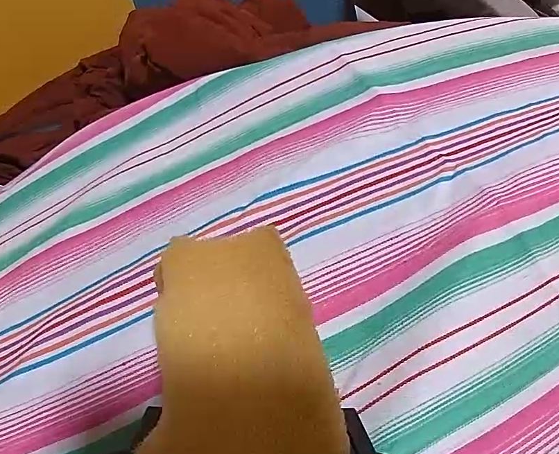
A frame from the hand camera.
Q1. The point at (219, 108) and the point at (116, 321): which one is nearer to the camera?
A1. the point at (116, 321)

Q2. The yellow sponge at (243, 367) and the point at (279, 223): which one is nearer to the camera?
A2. the yellow sponge at (243, 367)

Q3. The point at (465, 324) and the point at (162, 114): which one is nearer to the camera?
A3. the point at (465, 324)

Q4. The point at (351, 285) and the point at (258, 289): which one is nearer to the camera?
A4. the point at (258, 289)

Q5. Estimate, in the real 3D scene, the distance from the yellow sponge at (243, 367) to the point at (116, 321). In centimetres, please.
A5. 10.0 cm

